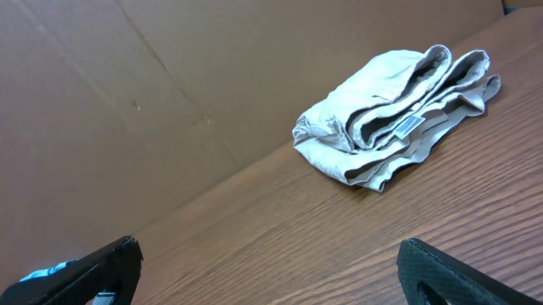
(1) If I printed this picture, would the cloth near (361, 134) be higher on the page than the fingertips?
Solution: yes
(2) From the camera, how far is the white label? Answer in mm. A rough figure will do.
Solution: 352
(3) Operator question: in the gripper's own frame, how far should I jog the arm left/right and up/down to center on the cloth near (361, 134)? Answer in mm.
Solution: 122 right; 62 down
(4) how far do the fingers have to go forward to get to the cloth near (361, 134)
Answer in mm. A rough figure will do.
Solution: 276
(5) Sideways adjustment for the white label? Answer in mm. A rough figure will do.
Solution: 184 right
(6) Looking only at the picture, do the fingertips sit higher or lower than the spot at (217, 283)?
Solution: higher
